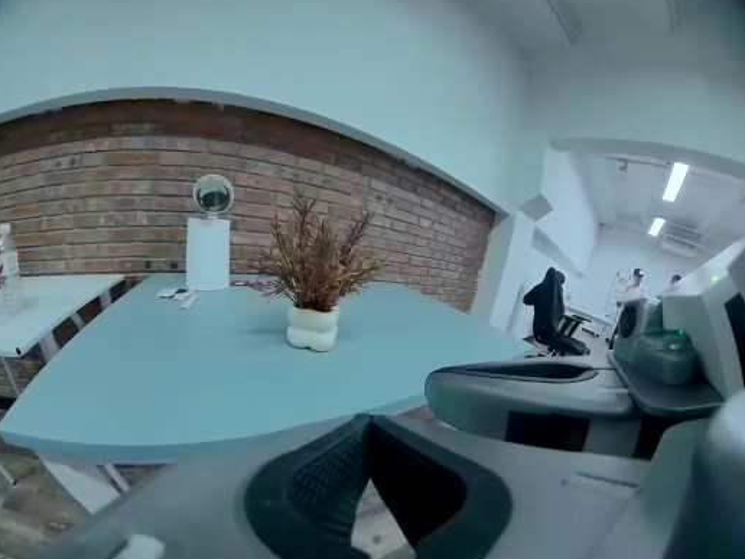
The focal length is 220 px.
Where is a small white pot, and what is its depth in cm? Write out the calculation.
Position in the image: (312, 328)
Opposite edges: (288, 329), (337, 329)
Span in the image = 337 - 288 = 49 px
Real span ≈ 8.8 cm
Depth = focal length · real span / span in the image = 220 · 8.8 / 49 = 39.5 cm
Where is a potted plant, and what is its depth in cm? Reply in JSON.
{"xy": [315, 265], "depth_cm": 30.7}
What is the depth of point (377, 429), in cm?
9.5
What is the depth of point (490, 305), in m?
1.603
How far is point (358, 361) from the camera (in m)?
0.380
